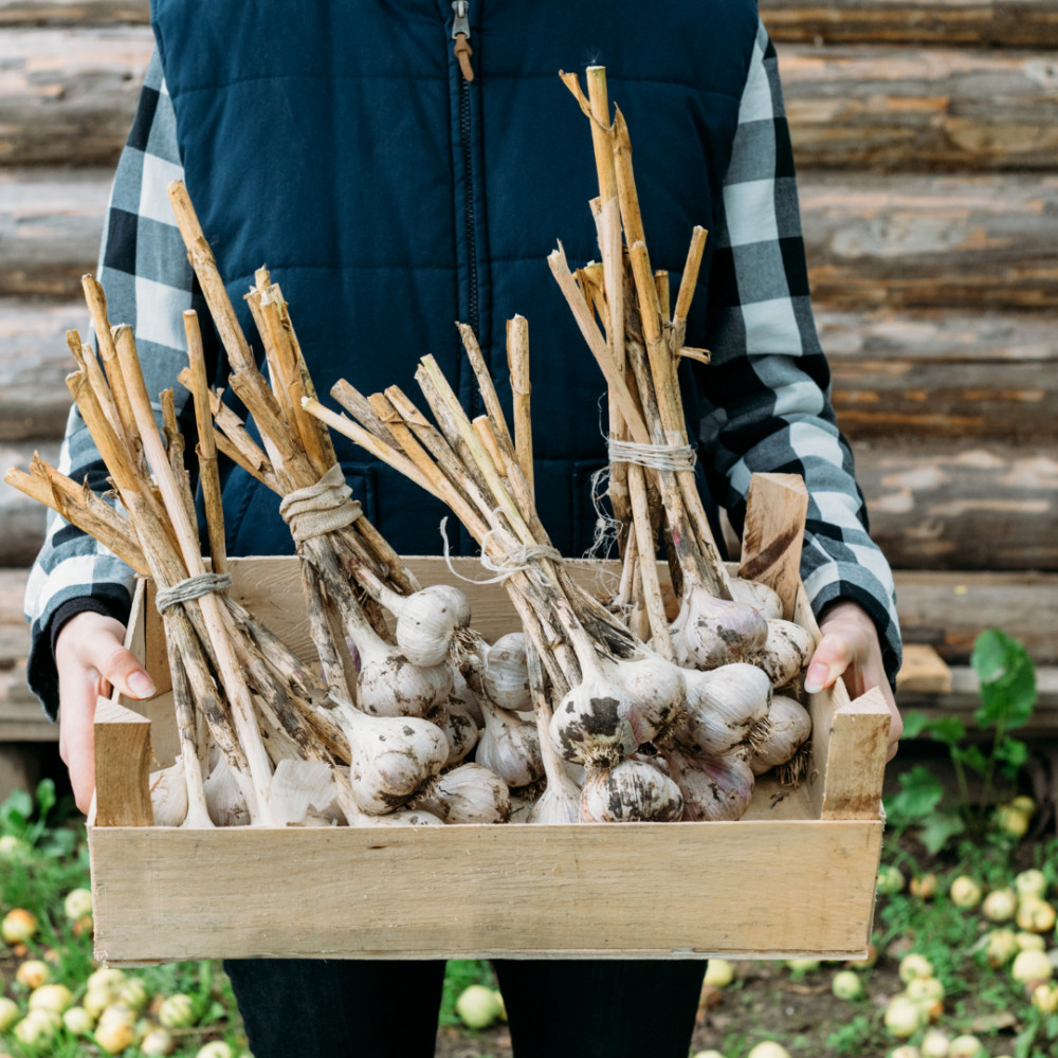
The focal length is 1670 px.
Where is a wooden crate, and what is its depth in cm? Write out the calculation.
Pixel: (482, 867)
Opposite edges: (89, 835), (876, 854)
Size in pixels = sqrt((876 - 89)**2 + (854 - 835)**2) = 787 px
Actual size ~ 41.2 cm
Distance = focal length * actual size / size in pixels = 1670 * 41.2 / 787 = 87.4 cm
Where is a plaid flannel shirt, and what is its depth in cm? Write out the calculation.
Pixel: (736, 381)
Opposite edges: (70, 419), (825, 362)
Size in pixels = sqrt((825 - 70)**2 + (419 - 362)**2) = 757 px
Actual size ~ 52.9 cm
Distance = focal length * actual size / size in pixels = 1670 * 52.9 / 757 = 116.7 cm
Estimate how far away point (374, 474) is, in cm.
115.3
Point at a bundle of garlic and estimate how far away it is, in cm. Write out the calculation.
Pixel: (344, 558)
Opposite edges: (180, 187), (450, 817)
Size in pixels = sqrt((450 - 180)**2 + (817 - 187)**2) = 685 px
Actual size ~ 40.2 cm
Distance = focal length * actual size / size in pixels = 1670 * 40.2 / 685 = 98.0 cm
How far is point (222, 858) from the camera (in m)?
0.861
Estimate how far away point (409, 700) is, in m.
0.944
